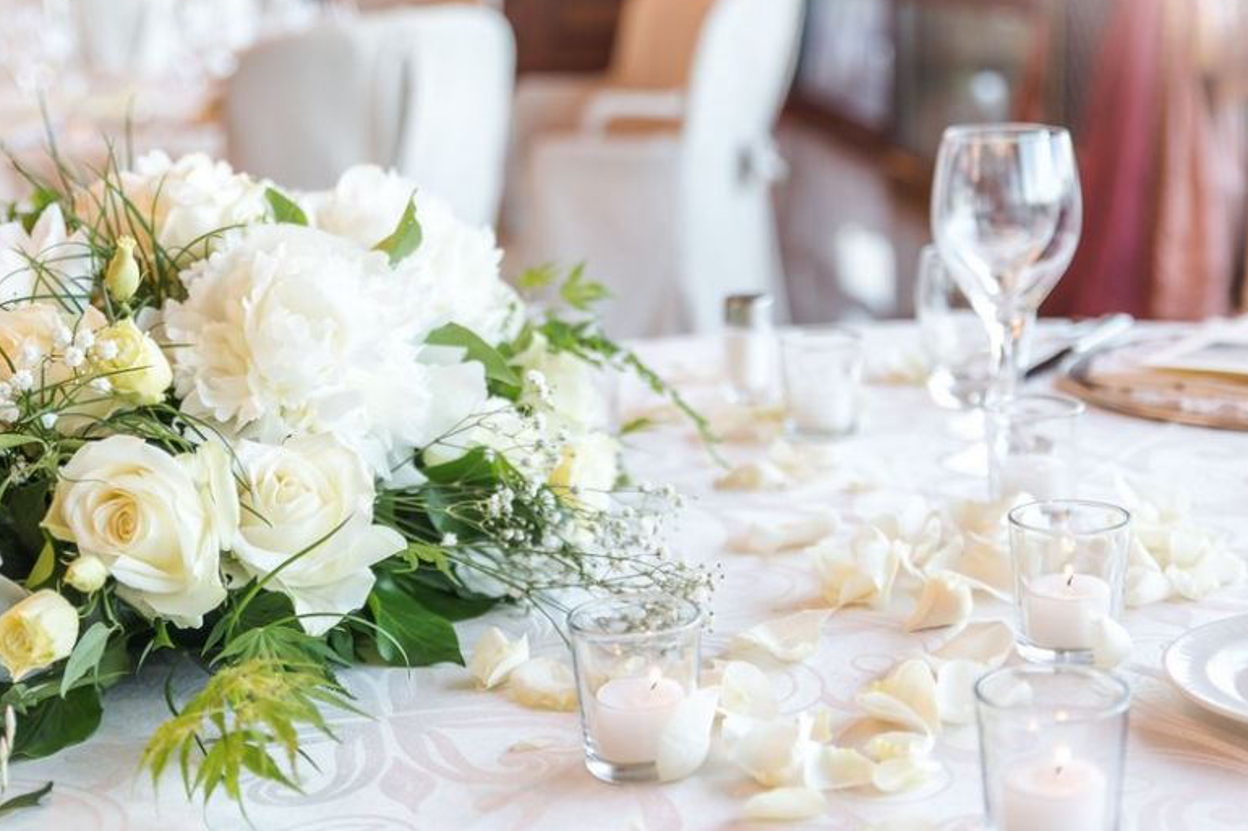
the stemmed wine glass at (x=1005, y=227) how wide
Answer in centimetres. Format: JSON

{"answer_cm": 8}

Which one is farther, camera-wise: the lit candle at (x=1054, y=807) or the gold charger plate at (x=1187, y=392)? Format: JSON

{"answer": "gold charger plate"}

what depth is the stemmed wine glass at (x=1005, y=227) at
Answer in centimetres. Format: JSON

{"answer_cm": 146}

